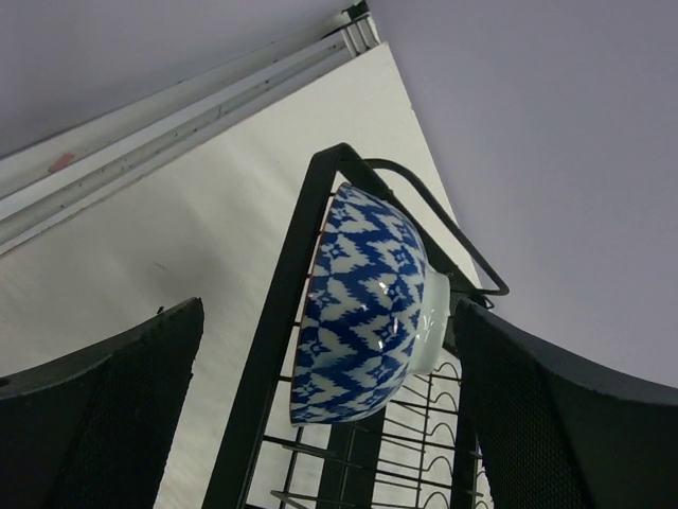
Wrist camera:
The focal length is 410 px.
Q: The blue-and-white bowl at <360, 308> sits on which side of the fingers, left or right? Reply in plain English.
A: Confirmed: right.
Q: In order to align with the dish rack at <263, 350>, should the arm translate left or right? Reply in plain English.
A: Should be left.
